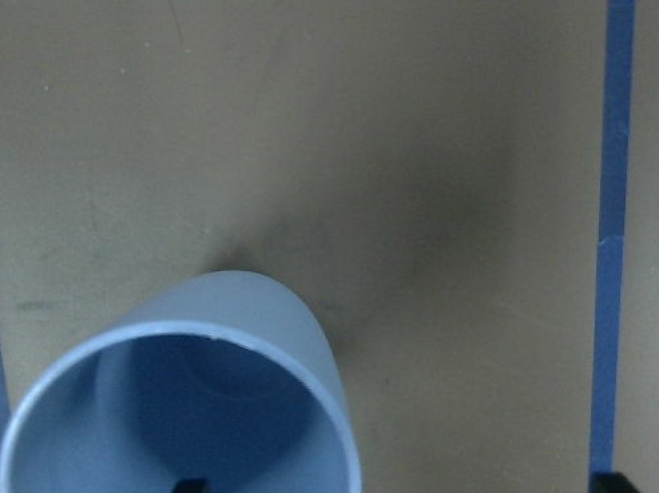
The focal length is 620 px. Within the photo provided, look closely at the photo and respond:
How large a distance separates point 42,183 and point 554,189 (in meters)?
0.184

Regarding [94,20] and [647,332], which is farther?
[647,332]

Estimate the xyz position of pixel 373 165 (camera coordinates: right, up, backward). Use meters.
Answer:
(0.016, 0.029, -0.224)

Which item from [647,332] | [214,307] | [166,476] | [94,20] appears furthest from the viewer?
[647,332]

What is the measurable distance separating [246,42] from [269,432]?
0.137m

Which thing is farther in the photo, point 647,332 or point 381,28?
point 647,332

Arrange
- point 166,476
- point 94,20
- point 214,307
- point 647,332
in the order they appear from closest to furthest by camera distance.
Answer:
point 214,307 → point 166,476 → point 94,20 → point 647,332

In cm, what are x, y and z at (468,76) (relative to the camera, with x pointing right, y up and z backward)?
(4.9, 6.0, -21.9)

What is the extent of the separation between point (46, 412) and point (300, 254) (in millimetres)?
109

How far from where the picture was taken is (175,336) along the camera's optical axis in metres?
0.231

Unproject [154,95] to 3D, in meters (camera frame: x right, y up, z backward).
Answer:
(-0.061, 0.052, -0.219)

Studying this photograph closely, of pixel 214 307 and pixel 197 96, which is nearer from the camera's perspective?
pixel 214 307

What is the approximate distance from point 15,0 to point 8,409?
14.9 centimetres

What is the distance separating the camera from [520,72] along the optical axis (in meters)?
0.219

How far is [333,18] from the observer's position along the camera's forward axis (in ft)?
0.706

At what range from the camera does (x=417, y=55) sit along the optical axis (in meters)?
0.217

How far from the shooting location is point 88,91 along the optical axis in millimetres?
219

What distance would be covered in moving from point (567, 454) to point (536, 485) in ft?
0.059

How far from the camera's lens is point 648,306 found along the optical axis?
23.4 centimetres

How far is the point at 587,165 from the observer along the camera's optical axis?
0.225 meters

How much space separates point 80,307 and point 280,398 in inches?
3.21

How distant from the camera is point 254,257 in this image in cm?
23.0

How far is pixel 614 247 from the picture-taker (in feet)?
0.755
